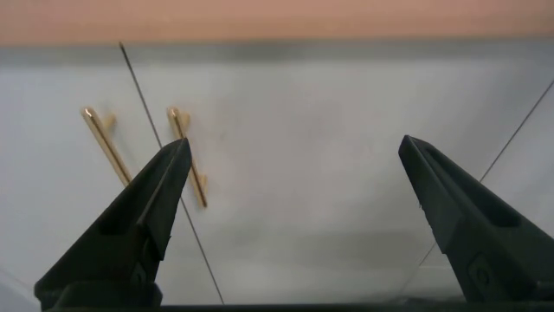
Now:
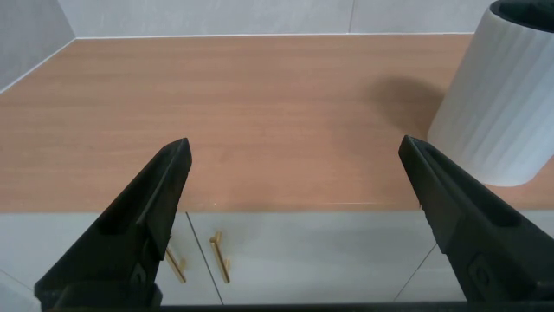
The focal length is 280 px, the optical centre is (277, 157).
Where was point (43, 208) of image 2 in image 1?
out of view
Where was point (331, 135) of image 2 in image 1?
out of view
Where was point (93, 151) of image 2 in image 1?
out of view
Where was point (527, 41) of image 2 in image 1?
out of view
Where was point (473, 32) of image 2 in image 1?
out of view
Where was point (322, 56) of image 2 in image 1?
out of view
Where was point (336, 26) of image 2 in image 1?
out of view
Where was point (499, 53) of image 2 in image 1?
out of view
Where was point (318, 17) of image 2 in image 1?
out of view
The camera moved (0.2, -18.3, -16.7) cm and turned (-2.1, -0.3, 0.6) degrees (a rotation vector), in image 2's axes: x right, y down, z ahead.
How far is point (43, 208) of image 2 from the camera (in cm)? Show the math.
Same point in image 1: out of view, so can't triangulate
Estimated depth ≈ 37.3 cm
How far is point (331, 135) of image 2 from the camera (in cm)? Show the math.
Same point in image 1: out of view, so can't triangulate
Estimated depth ≈ 47.6 cm
